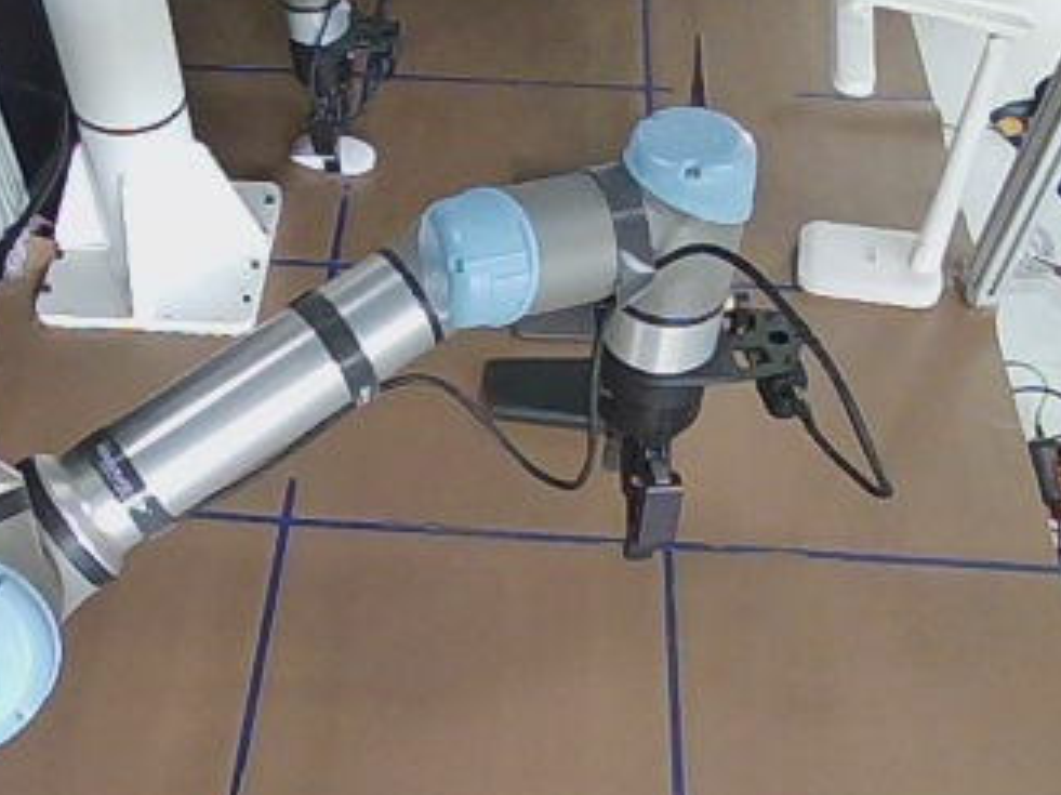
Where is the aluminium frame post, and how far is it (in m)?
(984, 280), 1.409 m
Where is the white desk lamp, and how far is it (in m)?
(877, 264), 1.448 m
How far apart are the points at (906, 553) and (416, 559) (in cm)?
50.4
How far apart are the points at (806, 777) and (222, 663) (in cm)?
55.5
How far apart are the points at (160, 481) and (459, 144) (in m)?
1.02
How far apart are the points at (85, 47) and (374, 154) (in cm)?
47.4
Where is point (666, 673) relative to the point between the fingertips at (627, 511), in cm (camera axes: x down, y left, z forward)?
14.6, -7.2, 22.1
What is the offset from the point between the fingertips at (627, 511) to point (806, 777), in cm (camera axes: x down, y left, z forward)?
23.5, -18.7, 15.8
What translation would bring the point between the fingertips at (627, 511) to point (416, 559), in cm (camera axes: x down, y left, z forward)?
3.6, 17.0, 29.3
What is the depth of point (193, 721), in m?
1.12
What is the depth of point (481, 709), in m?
1.13
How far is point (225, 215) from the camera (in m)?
1.40
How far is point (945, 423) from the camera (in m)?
1.33
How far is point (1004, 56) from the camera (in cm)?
122.5
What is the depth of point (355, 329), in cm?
77.5
